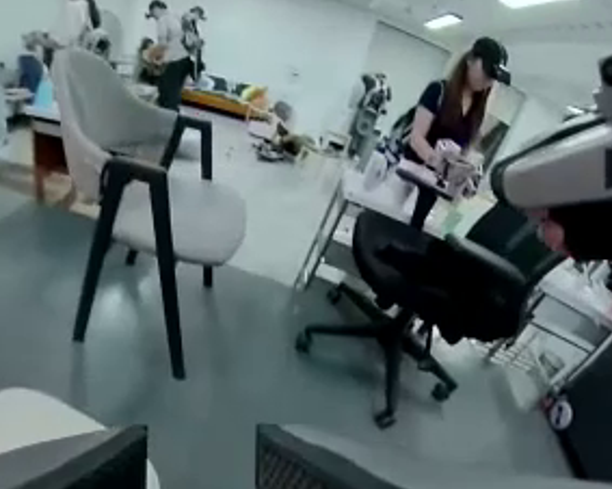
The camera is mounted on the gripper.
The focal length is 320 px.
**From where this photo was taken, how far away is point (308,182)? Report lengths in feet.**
12.9 feet.

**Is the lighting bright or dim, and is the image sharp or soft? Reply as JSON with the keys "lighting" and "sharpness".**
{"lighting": "bright", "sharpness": "soft"}

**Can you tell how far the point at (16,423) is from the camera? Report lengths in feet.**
0.9 feet.

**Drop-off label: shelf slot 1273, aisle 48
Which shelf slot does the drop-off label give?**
slot 1273

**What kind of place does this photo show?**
It shows an indoor workspace or lab with white walls and a smooth gray floor.

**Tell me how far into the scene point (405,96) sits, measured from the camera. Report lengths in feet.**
19.4 feet.

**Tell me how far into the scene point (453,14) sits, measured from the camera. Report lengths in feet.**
12.6 feet.

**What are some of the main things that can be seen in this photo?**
chairs, tables, people, robot gripper

